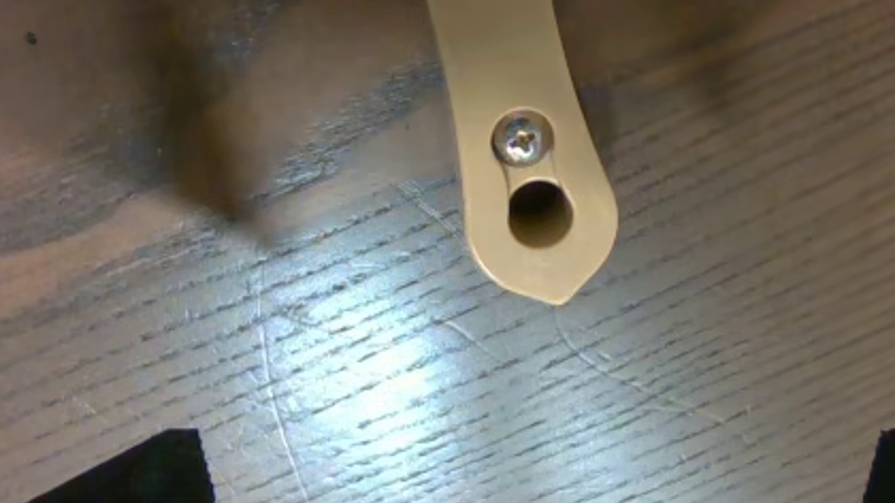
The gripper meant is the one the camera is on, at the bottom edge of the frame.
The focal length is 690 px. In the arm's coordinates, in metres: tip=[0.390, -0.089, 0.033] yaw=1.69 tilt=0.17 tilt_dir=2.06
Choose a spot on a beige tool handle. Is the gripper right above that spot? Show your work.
Beige tool handle: pixel (542, 216)
Where the gripper would land: (497, 332)
Offset right in the image ~ 0.006 m
Offset up in the image ~ 0.028 m
Image right, in the arm's axes = (cos(yaw), sin(yaw)) = (cos(1.69), sin(1.69)) = (-0.119, 0.993)
Image up, in the arm's axes = (-sin(yaw), cos(yaw)) = (-0.993, -0.119)
Move = offset right * image right + offset up * image up = 0.006 * (-0.119, 0.993) + 0.028 * (-0.993, -0.119) = (-0.029, 0.003) m
Target = tip + move = (0.390, -0.089) + (-0.029, 0.003) = (0.361, -0.086) m
Distance to move = sqrt((-0.029)**2 + 0.003**2) = 0.029 m
Lined up (within 0.02 m)? 0.029 >= 0.02, so no
